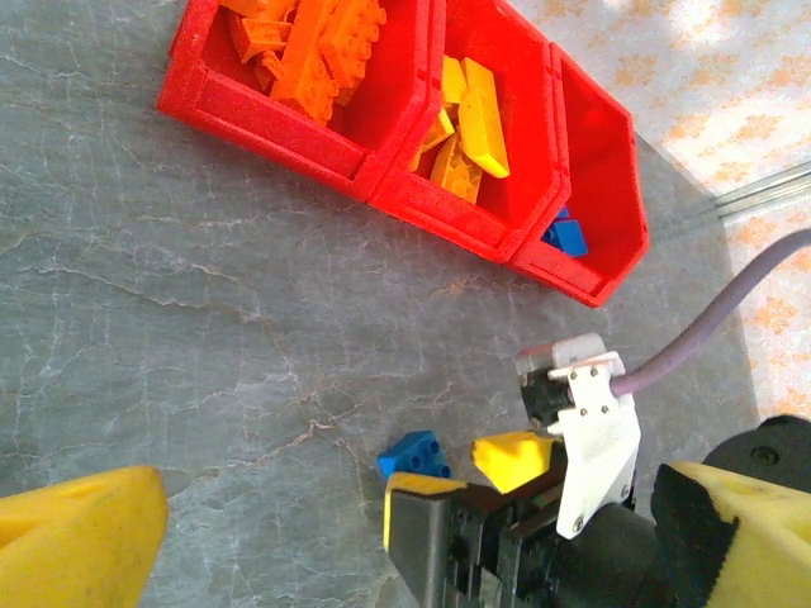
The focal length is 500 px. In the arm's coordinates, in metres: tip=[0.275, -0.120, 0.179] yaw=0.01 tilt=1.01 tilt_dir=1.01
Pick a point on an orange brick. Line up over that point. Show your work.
Orange brick: at (352, 28)
Going straight down, the gripper lands at: (159, 485)
Error right in the picture ~ 0.050 m
Error up in the picture ~ 0.246 m
Picture right, in the arm's axes = (cos(yaw), sin(yaw)) = (cos(0.01), sin(0.01)) = (1.000, 0.010)
Picture up, in the arm's axes = (-sin(yaw), cos(yaw)) = (-0.010, 1.000)
Move = error right * picture right + error up * picture up = 0.050 * (1.000, 0.010) + 0.246 * (-0.010, 1.000) = (0.048, 0.246) m
Target = tip + move = (0.275, -0.120) + (0.048, 0.246) = (0.323, 0.126) m
Distance to move = sqrt(0.048**2 + 0.246**2) = 0.251 m
Already lined up (within 0.02 m)? 0.251 >= 0.02, so no
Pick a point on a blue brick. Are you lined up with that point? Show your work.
Blue brick: at (418, 452)
Going straight down, the gripper lands at: (159, 485)
Error right in the picture ~ 0.132 m
Error up in the picture ~ 0.018 m
Picture right, in the arm's axes = (cos(yaw), sin(yaw)) = (cos(0.01), sin(0.01)) = (1.000, 0.010)
Picture up, in the arm's axes = (-sin(yaw), cos(yaw)) = (-0.010, 1.000)
Move = error right * picture right + error up * picture up = 0.132 * (1.000, 0.010) + 0.018 * (-0.010, 1.000) = (0.132, 0.019) m
Target = tip + move = (0.275, -0.120) + (0.132, 0.019) = (0.407, -0.101) m
Distance to move = sqrt(0.132**2 + 0.019**2) = 0.133 m
Lined up (within 0.02 m)? 0.133 >= 0.02, so no
